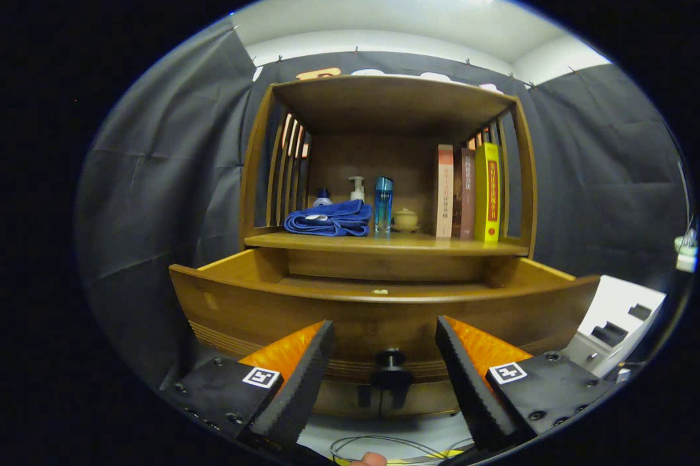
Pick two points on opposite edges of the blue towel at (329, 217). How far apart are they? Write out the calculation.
Actual size ≈ 19.2 cm
Edges: (286, 217), (370, 217)
Size in pixels = 370 - 286 = 84 px
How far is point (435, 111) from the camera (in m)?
0.47
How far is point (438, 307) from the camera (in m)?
0.16
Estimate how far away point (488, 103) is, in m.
0.38
